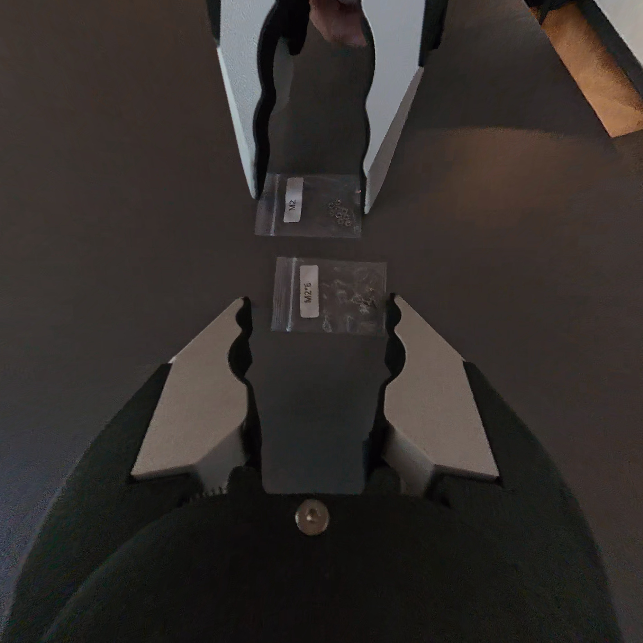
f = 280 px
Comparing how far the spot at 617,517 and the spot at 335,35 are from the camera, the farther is the spot at 335,35.
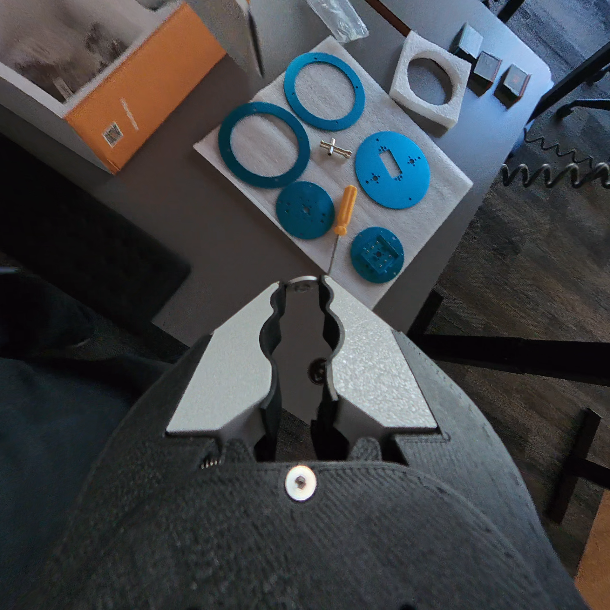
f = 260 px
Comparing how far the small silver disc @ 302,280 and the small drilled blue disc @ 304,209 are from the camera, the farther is the small drilled blue disc.
